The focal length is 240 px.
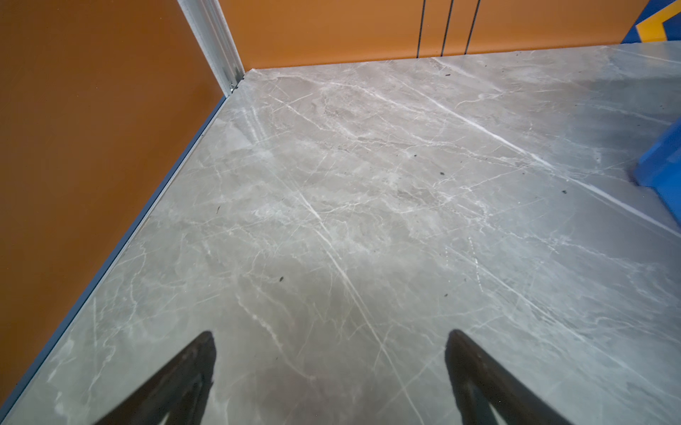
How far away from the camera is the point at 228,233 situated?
22.7 centimetres

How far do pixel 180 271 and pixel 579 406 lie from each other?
28.4 cm

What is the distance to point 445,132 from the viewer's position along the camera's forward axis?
26.5 cm

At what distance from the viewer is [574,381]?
0.134m

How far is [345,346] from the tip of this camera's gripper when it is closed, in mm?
74

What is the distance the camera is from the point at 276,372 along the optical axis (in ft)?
0.512

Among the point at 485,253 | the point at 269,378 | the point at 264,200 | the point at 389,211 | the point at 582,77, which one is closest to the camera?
the point at 269,378

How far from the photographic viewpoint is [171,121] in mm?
343

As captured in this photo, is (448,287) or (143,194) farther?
(143,194)

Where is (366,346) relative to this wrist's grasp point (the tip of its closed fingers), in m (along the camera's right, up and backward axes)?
(0.021, -0.034, -0.064)

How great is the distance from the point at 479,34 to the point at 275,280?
43.5 cm

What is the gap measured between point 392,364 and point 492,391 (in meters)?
0.090

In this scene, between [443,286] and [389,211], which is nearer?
[443,286]

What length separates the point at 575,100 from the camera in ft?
0.869

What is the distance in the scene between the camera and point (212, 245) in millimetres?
222

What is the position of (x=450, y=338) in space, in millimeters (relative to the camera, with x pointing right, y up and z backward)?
(46, -48, -94)

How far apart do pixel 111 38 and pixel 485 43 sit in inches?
19.57

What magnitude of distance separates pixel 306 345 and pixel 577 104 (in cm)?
35.9

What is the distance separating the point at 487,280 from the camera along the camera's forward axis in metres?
0.170

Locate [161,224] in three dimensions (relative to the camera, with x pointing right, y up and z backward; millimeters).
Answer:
(-180, -15, -247)

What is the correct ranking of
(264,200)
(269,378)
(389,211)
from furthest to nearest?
(264,200)
(389,211)
(269,378)

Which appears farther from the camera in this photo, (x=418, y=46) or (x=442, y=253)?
(x=418, y=46)

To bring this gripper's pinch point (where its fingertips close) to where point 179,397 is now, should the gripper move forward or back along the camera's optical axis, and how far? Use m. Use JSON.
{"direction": "back", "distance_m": 0.023}

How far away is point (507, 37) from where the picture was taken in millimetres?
355

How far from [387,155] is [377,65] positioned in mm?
200

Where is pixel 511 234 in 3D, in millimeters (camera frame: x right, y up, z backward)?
(139, -19, -188)

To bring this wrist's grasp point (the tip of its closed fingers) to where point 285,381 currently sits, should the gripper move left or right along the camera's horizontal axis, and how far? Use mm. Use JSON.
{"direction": "left", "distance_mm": 31}
